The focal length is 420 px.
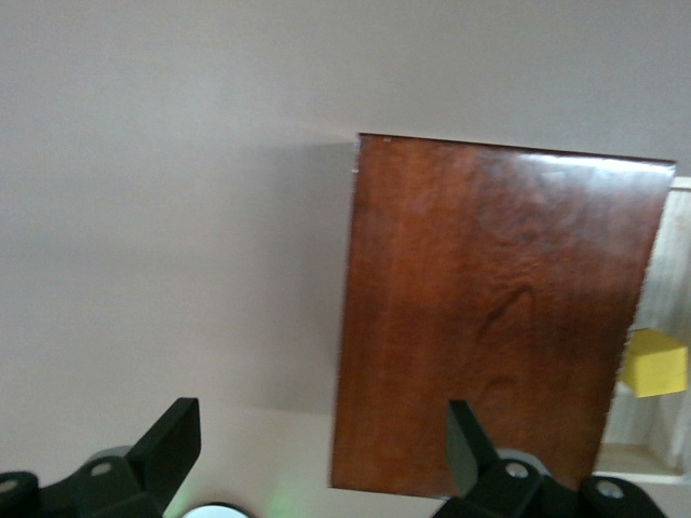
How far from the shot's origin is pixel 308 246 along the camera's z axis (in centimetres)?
58.1

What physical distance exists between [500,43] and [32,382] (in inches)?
32.82

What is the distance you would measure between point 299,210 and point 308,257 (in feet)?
0.21

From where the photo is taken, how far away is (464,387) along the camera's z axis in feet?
1.27

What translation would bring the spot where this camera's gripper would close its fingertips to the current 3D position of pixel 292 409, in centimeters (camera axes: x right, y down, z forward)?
(-7.7, 16.3, 47.9)

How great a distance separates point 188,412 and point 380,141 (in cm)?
26.2

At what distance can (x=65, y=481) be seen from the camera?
0.345 feet

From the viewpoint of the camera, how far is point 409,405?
395 millimetres

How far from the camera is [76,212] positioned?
0.58 metres

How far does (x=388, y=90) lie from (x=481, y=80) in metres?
0.12

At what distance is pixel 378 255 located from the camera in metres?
0.36

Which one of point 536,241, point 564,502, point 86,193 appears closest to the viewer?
point 564,502

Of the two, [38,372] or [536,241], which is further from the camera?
[38,372]

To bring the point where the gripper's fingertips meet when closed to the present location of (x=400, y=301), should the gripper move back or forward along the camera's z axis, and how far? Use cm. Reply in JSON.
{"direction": "forward", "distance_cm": 20.6}

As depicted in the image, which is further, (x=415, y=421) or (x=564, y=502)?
(x=415, y=421)

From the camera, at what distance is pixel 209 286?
23.69 inches

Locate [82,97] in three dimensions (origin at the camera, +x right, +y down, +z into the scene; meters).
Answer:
(-0.351, -0.219, 0.547)

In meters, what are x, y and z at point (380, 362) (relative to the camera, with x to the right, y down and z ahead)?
(0.029, 0.091, 0.385)

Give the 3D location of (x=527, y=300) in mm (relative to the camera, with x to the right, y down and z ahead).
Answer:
(156, 32, 365)

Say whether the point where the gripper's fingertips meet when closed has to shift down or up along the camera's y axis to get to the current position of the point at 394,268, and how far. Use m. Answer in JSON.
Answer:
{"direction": "up", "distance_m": 0.058}

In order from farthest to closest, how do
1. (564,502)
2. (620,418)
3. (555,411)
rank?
(620,418) → (555,411) → (564,502)

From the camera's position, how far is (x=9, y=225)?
0.59 meters

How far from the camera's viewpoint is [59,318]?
625 millimetres

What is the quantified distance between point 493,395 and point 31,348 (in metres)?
0.67

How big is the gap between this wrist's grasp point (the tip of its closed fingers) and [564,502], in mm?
90

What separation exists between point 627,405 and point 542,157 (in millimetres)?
334

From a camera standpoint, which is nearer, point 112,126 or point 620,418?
point 620,418
